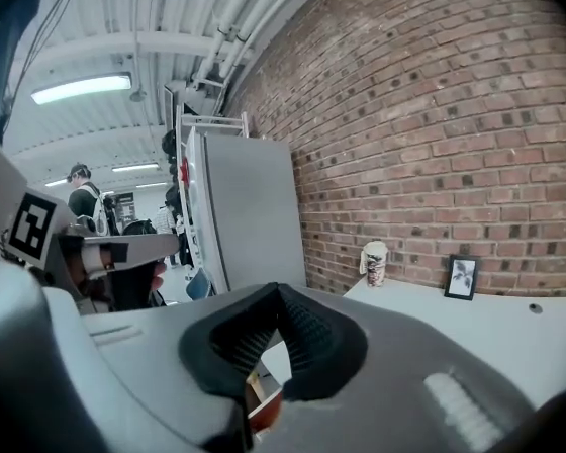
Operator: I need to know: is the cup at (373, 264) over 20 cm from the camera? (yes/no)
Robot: yes
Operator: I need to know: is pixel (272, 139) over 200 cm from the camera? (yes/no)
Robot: no
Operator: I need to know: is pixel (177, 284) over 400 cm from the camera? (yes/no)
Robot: no
